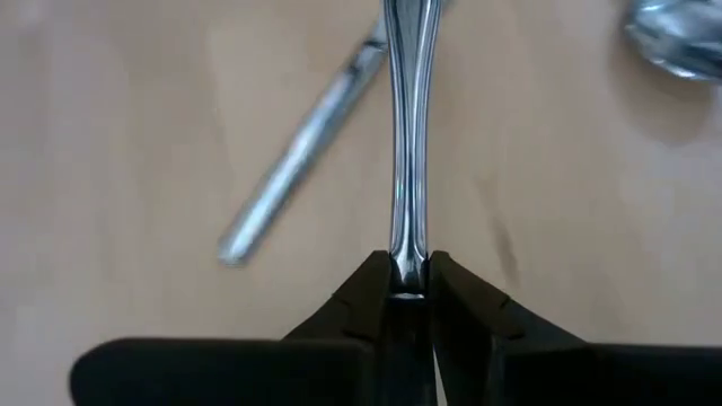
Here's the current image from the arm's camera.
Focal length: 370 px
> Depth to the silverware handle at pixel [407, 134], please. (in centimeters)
Around 11 centimetres
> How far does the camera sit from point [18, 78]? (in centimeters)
Around 20 centimetres
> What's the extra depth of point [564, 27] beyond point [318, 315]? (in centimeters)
Around 9 centimetres
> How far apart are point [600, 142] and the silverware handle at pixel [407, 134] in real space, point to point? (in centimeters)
Around 8 centimetres
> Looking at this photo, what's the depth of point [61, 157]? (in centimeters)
Around 18 centimetres
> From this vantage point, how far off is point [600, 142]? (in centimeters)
Around 14 centimetres
